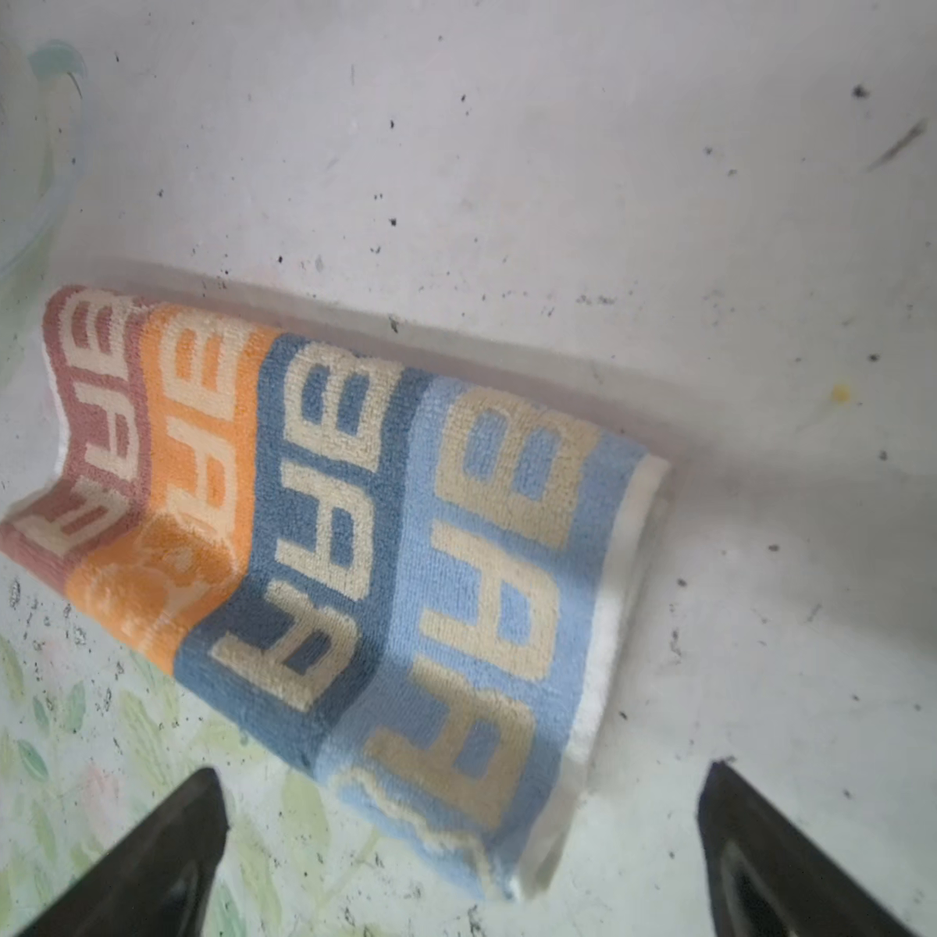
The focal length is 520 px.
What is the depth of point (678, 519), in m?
0.139
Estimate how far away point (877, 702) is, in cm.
12.1
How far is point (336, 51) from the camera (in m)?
0.180
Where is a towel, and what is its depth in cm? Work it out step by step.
Location: (353, 538)
Edge pixels: (260, 740), (367, 357)
Size in pixels = √((367 - 260)² + (740 - 357)²) = 398 px
Physical size ≈ 11.7 cm
Distance from the camera = focal length × physical size / size in pixels = 520 × 11.7 / 398 = 15.3 cm
